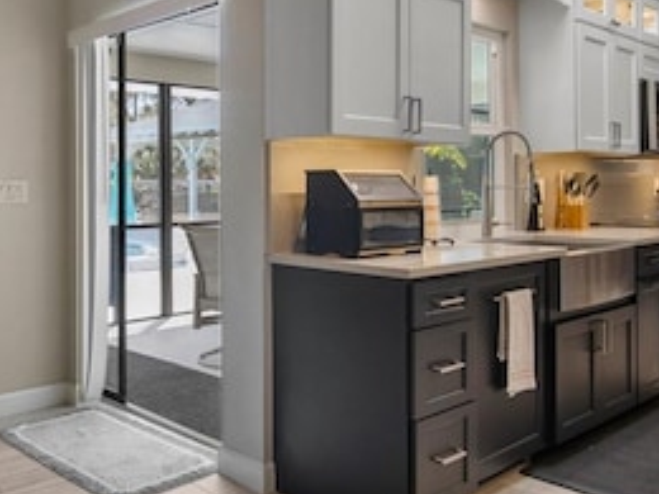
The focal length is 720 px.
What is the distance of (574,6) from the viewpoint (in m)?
4.42

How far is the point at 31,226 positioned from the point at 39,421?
41.0 inches

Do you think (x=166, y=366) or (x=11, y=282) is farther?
(x=166, y=366)

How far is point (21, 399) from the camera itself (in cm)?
374

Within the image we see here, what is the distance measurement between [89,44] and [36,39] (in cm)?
30

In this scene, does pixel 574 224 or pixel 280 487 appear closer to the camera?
pixel 280 487

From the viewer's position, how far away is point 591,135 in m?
4.63

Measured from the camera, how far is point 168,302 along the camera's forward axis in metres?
6.66

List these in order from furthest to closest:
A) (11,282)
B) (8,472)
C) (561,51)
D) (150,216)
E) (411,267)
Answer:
(150,216)
(561,51)
(11,282)
(8,472)
(411,267)

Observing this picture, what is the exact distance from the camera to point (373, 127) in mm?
2866

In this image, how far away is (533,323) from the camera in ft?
10.4

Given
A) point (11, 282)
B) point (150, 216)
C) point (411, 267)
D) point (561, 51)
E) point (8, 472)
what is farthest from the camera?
point (150, 216)

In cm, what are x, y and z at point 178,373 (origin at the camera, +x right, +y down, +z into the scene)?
(-102, 83, 469)

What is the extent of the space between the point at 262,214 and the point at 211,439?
3.99 ft

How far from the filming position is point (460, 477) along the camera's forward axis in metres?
2.79

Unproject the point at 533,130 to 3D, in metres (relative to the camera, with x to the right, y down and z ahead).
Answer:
(1.20, -0.72, 4.56)

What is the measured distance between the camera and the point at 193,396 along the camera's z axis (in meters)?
4.20

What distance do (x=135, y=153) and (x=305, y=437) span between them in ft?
13.3

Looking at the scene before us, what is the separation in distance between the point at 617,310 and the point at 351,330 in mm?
1700

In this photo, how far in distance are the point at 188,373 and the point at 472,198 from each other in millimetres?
2113

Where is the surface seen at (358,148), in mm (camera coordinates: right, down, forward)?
(112, -452, 3263)

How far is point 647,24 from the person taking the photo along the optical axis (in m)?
5.28

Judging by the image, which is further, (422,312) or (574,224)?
(574,224)
